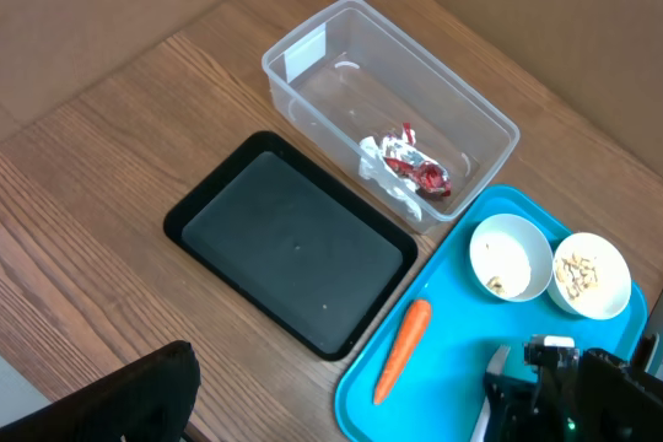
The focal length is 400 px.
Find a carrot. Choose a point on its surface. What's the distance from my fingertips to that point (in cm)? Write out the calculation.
Where the fingertips would meet: pixel (384, 363), depth ≈ 9.5 cm
Carrot: pixel (418, 314), depth ≈ 49.8 cm
Ahead = object depth - fingertip depth = 49.8 - 9.5 = 40.3 cm
Right of the fingertips ≈ 3.8 cm
Down from the fingertips ≈ 8.2 cm
Total distance = √(ahead² + right² + down²) = √(40.3² + 3.8² + 8.2²) = 41.3 cm
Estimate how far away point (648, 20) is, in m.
0.547
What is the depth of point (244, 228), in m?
0.518
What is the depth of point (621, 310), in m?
0.539
